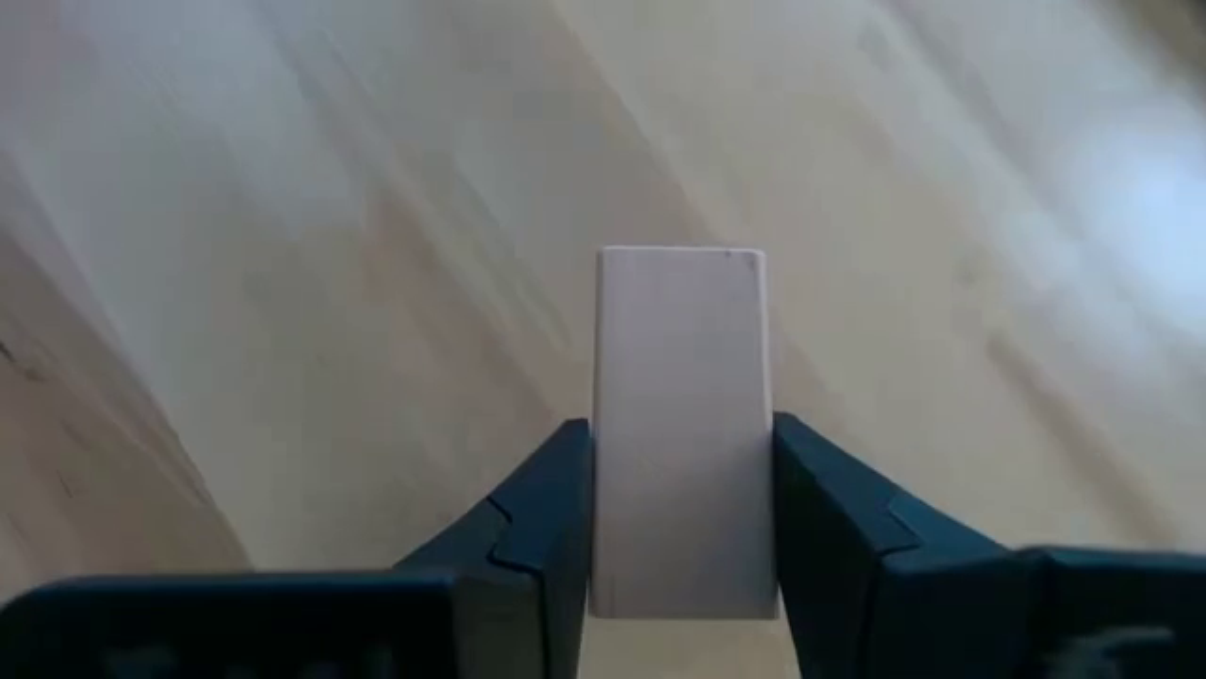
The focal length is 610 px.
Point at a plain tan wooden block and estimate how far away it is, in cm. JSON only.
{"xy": [684, 529], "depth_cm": 9.0}
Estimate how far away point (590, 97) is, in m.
0.16
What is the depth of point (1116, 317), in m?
0.16
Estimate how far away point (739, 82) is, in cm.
16.5
